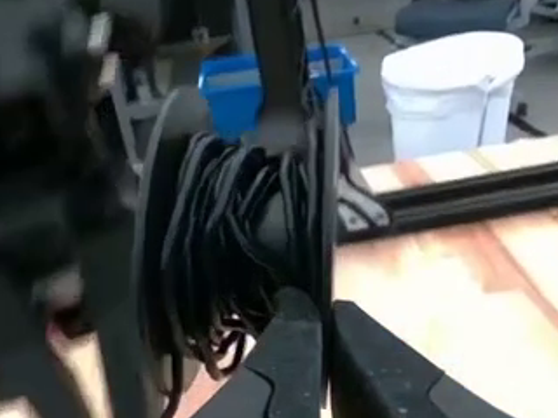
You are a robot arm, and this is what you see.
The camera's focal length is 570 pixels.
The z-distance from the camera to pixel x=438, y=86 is 163 centimeters.
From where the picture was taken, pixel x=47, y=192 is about 17 centimeters away.
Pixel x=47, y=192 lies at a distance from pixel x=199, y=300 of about 8 centimeters.
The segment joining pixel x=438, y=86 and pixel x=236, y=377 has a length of 167 centimeters.
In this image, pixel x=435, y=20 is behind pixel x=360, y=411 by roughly 244 centimeters.
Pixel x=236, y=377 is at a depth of 7 centimeters.
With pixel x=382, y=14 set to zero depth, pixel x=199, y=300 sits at -476 centimeters.
